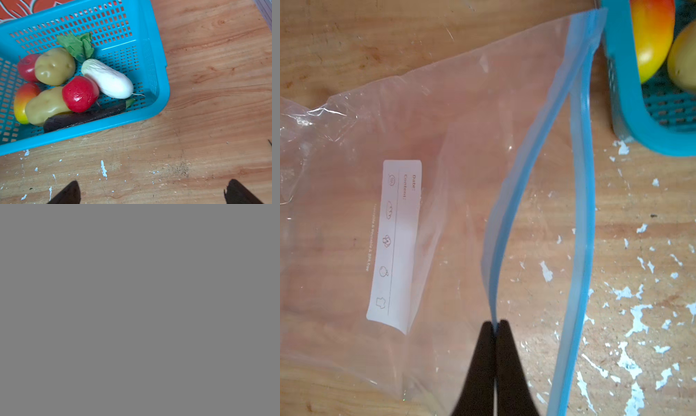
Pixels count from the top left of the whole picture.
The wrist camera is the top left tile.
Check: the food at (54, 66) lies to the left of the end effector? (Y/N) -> Y.
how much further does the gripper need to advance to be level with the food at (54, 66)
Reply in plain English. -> Measured along the approach axis, the fingertips are short of the food at (54, 66) by 25.2 cm.
